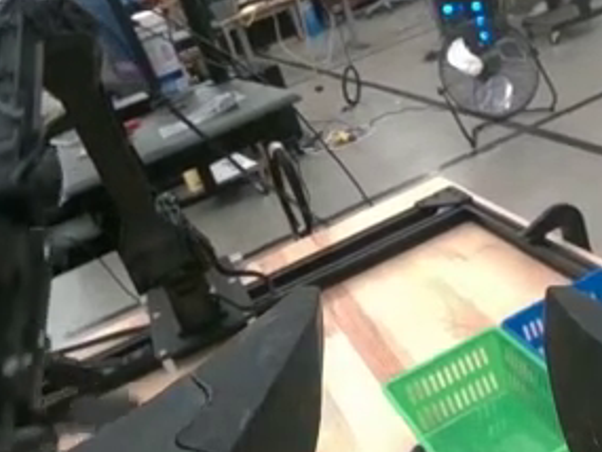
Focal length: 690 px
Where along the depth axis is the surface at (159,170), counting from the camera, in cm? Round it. 125
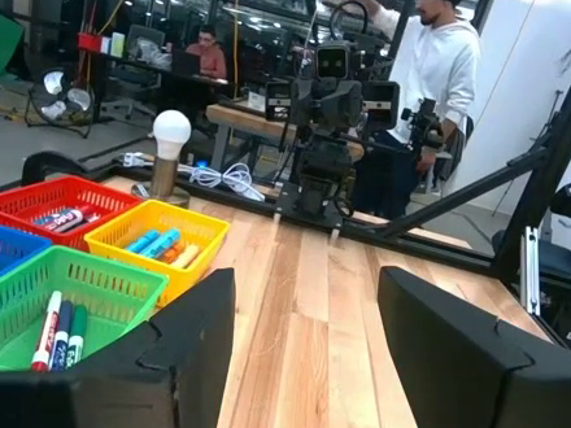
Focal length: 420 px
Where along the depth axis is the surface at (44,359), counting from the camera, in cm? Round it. 30
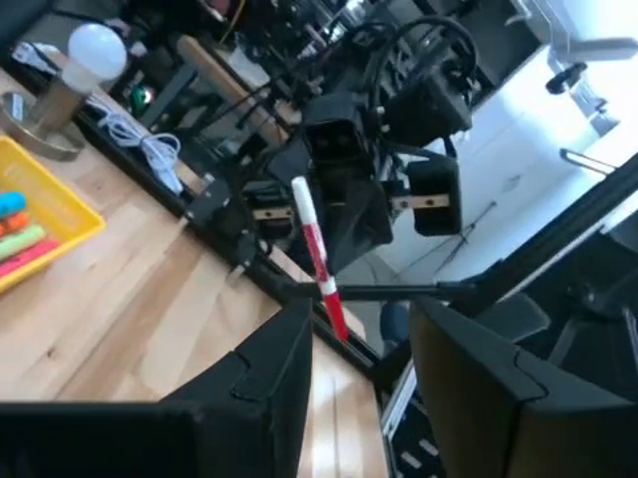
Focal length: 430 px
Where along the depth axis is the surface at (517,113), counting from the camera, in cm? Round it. 444
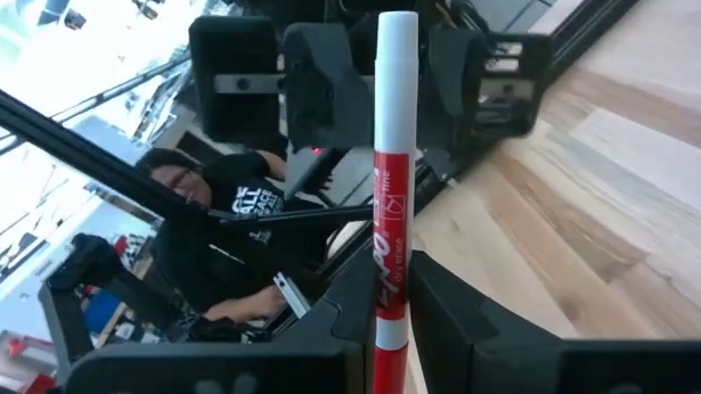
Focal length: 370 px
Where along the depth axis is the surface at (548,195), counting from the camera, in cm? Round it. 41
